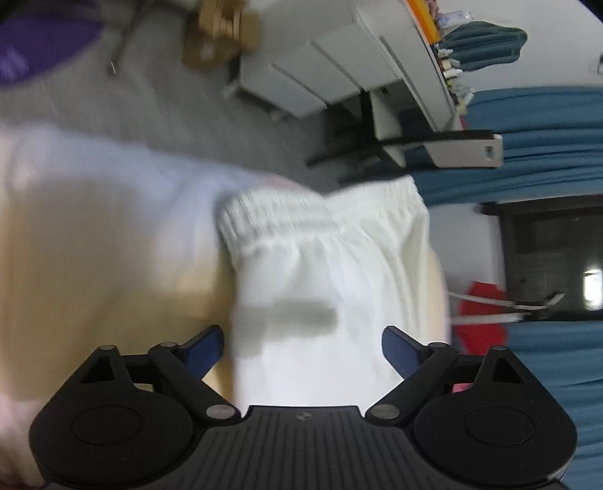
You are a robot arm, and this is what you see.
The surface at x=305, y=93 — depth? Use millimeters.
Estimated at 1044 millimeters.
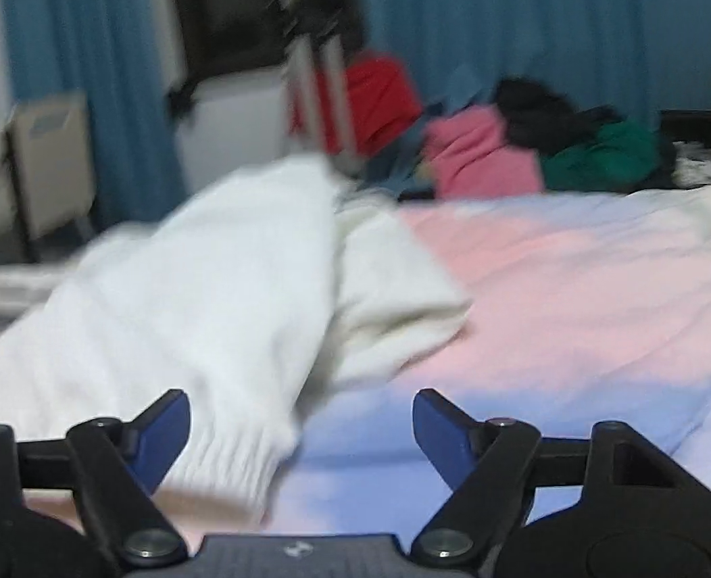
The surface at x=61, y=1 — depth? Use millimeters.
Estimated at 1582 millimeters.
